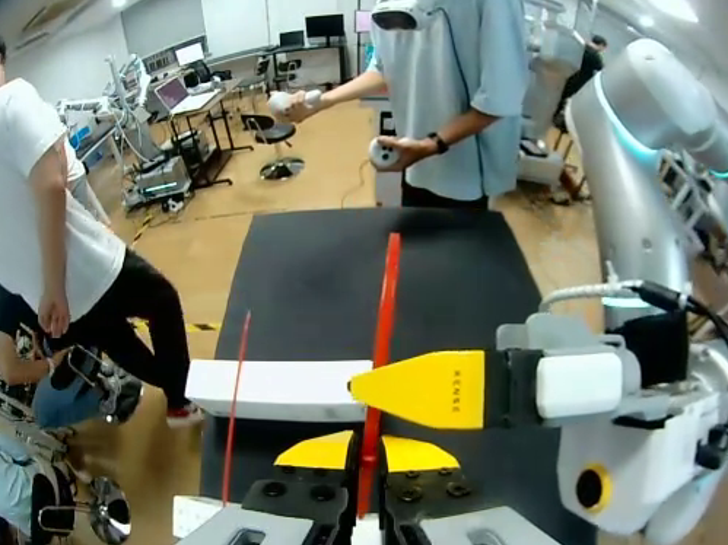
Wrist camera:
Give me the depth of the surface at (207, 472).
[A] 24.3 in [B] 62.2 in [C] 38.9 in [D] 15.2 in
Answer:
[D]
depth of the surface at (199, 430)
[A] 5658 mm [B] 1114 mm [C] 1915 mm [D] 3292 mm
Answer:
[B]
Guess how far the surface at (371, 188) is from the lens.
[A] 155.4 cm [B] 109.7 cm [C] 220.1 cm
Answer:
[C]
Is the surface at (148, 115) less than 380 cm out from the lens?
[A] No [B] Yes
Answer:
[B]
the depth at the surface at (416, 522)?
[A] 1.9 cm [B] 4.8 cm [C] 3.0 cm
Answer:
[B]
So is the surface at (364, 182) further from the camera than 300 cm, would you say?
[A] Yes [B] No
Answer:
[B]
